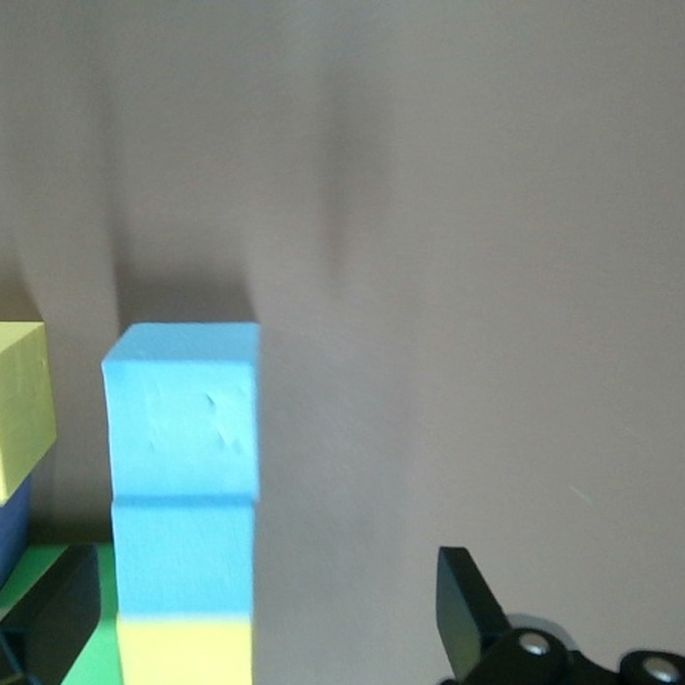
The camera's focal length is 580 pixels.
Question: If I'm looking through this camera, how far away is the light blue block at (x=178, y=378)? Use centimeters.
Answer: approximately 21.1 cm

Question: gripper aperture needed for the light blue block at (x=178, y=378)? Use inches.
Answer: approximately 2.1 in

